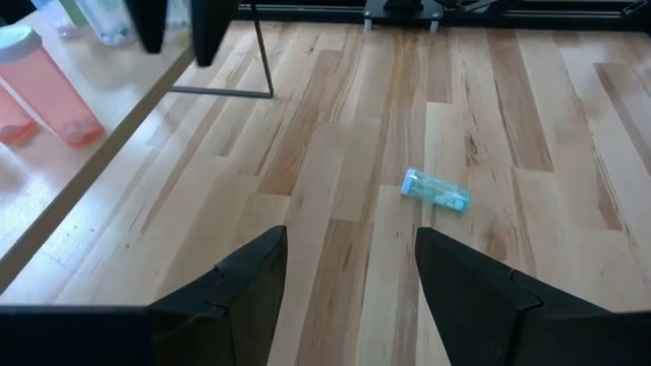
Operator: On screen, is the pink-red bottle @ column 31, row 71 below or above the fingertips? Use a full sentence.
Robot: In the picture, the pink-red bottle @ column 31, row 71 is above the fingertips.
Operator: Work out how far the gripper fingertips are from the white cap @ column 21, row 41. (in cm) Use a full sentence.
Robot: The distance separating the white cap @ column 21, row 41 from the fingertips is 18.6 cm.
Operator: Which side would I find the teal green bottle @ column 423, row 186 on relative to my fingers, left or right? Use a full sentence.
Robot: Horizontally, the teal green bottle @ column 423, row 186 is offset from the gripper to the right.
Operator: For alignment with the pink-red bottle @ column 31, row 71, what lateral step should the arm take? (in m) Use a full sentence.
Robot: The sideways correction needed to align the end effector with the pink-red bottle @ column 31, row 71 is 0.161 m left.
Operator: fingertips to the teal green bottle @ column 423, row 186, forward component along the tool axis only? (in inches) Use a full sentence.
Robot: Ignoring sideways offset, the teal green bottle @ column 423, row 186 is ahead of the fingertips along the approach axis by 7.9 in.
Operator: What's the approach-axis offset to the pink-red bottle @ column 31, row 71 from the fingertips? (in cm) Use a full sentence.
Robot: The forward distance from the fingertips along the tool axis to the pink-red bottle @ column 31, row 71 is 7.8 cm.
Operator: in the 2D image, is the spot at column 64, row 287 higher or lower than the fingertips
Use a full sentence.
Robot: The spot at column 64, row 287 is lower in the 2D image.
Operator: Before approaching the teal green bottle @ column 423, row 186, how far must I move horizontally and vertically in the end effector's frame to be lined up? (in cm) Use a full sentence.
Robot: The sideways and vertical offset from the gripper's axis to the teal green bottle @ column 423, row 186 is 8.1 cm right and 5.3 cm down.
